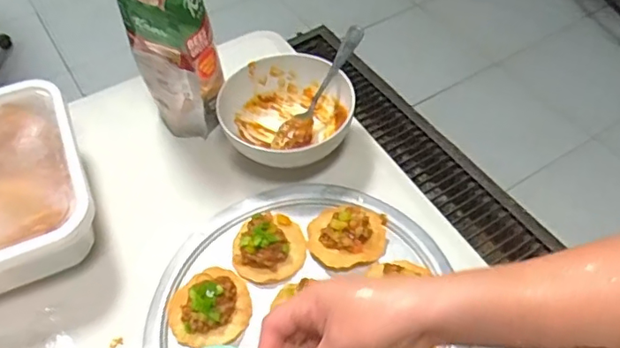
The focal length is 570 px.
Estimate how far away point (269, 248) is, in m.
0.582
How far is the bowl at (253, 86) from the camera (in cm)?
69.1
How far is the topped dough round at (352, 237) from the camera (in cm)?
60.2
